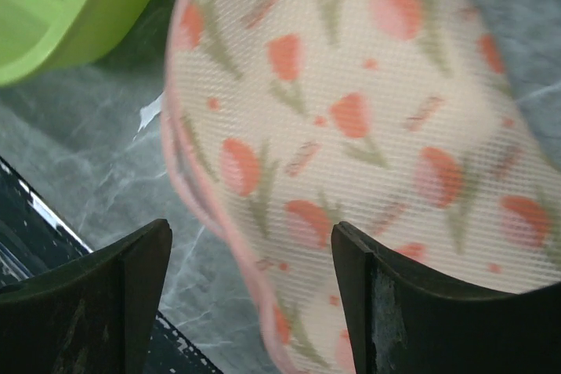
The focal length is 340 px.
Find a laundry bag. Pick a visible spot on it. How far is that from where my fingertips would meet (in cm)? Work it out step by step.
Where the fingertips would meet: at (250, 229), depth: about 14.9 cm
Laundry bag: at (342, 118), depth: about 16.9 cm
Forward = object depth - fingertip depth = 16.9 - 14.9 = 2.0 cm
Right of the fingertips: about 4.5 cm
Down from the fingertips: about -5.3 cm
Straight-line distance = sqrt(forward^2 + right^2 + down^2) = sqrt(2.0^2 + 4.5^2 + (-5.3)^2) = 7.2 cm
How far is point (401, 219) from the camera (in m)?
0.170
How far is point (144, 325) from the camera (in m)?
0.116
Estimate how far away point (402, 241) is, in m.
0.170
